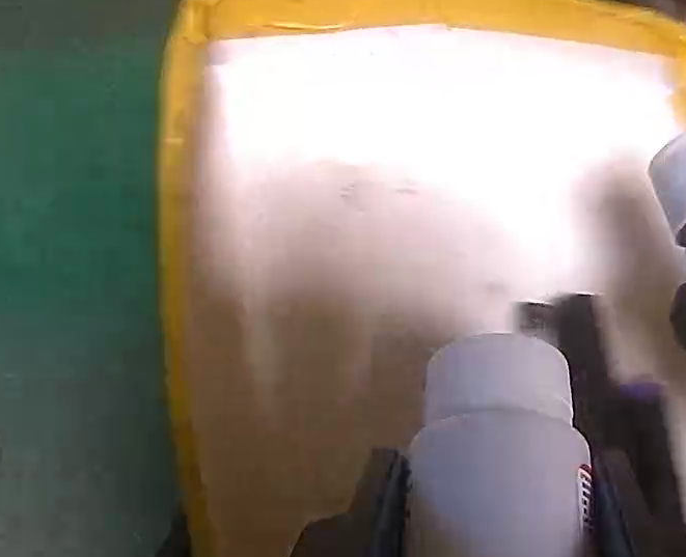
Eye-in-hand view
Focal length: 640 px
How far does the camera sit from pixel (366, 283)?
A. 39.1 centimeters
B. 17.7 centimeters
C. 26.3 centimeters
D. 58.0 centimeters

B. 17.7 centimeters

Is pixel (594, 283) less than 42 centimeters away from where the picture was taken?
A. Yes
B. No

A. Yes

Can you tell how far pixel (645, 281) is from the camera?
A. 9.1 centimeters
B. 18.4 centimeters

B. 18.4 centimeters

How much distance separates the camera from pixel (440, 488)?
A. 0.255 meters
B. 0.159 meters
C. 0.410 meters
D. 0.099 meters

D. 0.099 meters

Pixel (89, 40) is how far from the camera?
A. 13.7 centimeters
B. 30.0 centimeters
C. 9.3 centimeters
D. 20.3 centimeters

D. 20.3 centimeters

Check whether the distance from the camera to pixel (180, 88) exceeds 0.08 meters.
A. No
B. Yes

B. Yes

